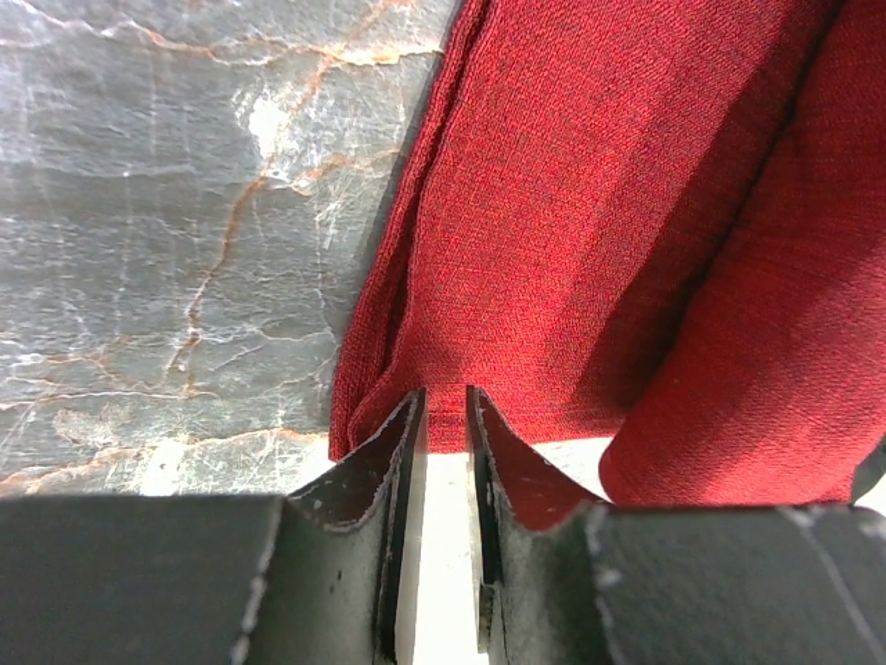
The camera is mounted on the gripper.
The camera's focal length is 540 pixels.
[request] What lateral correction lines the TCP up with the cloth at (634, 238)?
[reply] 0.058 metres to the right.
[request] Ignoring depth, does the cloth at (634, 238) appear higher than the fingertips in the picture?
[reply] Yes.
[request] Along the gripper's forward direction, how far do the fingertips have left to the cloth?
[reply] Around 0.048 metres.
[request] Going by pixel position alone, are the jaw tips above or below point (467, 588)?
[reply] Above.
